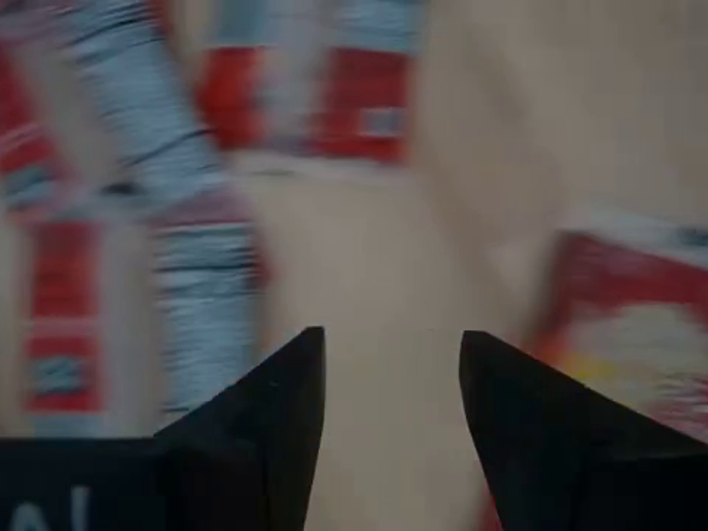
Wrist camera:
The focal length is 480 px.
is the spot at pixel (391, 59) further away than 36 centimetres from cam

No.

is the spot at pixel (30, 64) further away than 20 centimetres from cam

Yes.

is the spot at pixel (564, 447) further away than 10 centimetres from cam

No.

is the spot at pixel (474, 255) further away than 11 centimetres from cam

Yes.

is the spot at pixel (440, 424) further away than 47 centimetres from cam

No.

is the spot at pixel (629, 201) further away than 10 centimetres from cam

Yes.

